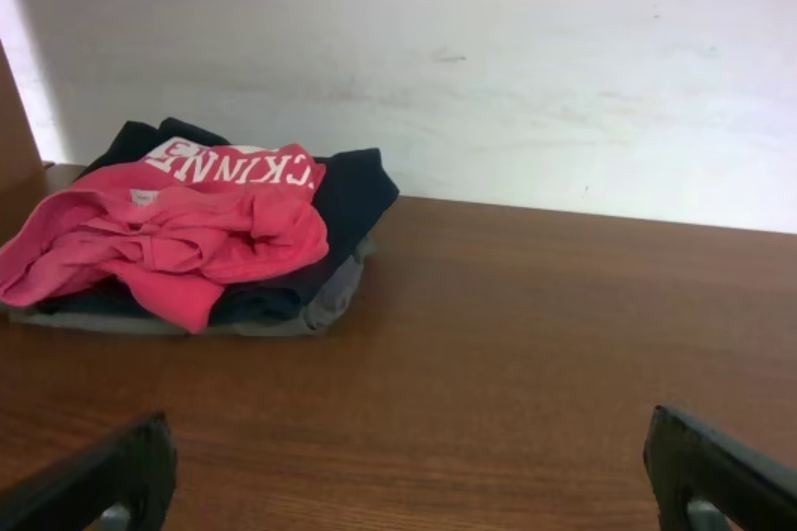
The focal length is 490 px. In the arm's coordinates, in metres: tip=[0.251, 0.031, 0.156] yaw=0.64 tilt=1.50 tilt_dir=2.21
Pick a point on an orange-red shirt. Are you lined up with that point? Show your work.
Orange-red shirt: pixel (174, 233)
Spot straight below the gripper: below the picture
Error right in the picture ~ -0.157 m
Error up in the picture ~ 0.226 m
Picture right, in the arm's axes = (cos(yaw), sin(yaw)) = (cos(0.64), sin(0.64)) = (0.802, 0.597)
Picture up, in the arm's axes = (-sin(yaw), cos(yaw)) = (-0.597, 0.802)
Move = error right * picture right + error up * picture up = -0.157 * (0.802, 0.597) + 0.226 * (-0.597, 0.802) = (-0.261, 0.088) m
Target = tip + move = (0.251, 0.031) + (-0.261, 0.088) = (-0.010, 0.119) m
Length of the move = sqrt((-0.261)**2 + 0.088**2) = 0.275 m
Lined up (within 0.02 m)? 0.275 >= 0.02, so no
